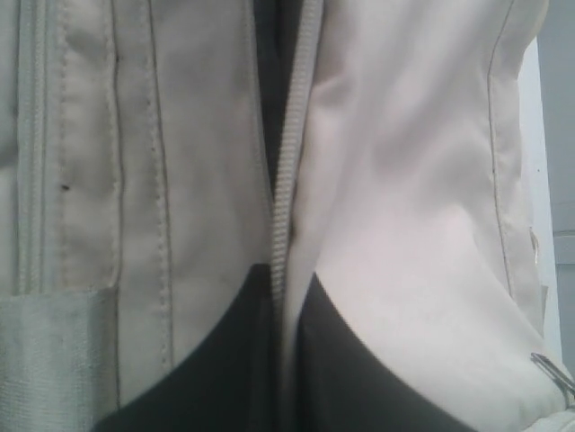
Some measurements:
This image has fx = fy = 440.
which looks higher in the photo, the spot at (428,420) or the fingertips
The fingertips.
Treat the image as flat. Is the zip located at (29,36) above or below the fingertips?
Above.
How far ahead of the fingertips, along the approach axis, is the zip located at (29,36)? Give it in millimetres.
38 millimeters.
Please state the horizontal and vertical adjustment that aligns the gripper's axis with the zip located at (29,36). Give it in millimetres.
74 millimeters left; 71 millimeters up.
